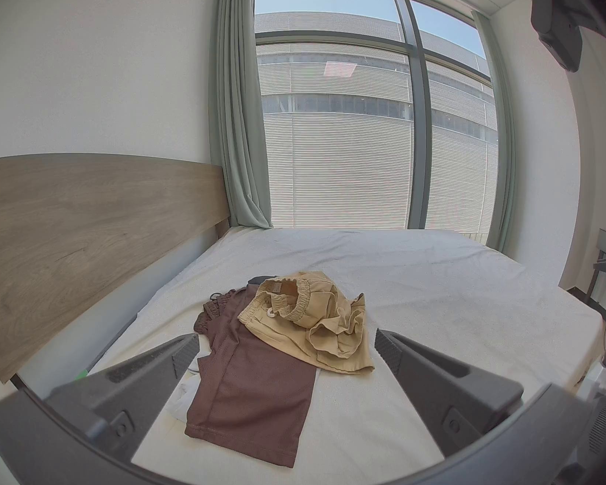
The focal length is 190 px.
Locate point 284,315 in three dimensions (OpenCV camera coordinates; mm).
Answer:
(-41, 163, 408)

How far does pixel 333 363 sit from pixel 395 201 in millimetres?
1565

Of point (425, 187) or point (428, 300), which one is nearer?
point (428, 300)

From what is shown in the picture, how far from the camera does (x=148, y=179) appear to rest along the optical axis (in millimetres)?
545

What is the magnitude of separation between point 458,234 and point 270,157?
5.592 ft

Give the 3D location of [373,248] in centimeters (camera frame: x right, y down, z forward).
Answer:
(40.2, 3.4, 106.0)

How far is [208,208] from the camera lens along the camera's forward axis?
3.471ft

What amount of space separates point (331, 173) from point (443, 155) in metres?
1.031

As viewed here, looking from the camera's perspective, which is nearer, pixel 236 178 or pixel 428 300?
pixel 428 300

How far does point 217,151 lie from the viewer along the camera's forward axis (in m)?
1.203

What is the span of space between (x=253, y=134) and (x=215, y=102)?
395 millimetres

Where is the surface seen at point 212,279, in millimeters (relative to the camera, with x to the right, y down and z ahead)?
(-337, 140, 658)

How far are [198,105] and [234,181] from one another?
22.74 inches

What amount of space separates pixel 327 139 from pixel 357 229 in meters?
0.747

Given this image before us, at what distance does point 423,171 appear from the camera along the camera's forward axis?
1.406 m

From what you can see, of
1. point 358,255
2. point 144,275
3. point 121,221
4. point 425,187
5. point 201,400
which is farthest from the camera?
point 425,187

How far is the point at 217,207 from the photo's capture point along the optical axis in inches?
46.67

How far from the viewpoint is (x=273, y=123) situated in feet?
4.309

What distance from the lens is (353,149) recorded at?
1432 millimetres

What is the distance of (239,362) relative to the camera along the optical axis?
1.042ft

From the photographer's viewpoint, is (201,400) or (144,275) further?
(144,275)

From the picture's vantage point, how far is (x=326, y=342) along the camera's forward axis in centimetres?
39.1

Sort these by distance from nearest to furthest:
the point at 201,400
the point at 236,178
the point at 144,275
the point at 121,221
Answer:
the point at 201,400, the point at 121,221, the point at 144,275, the point at 236,178
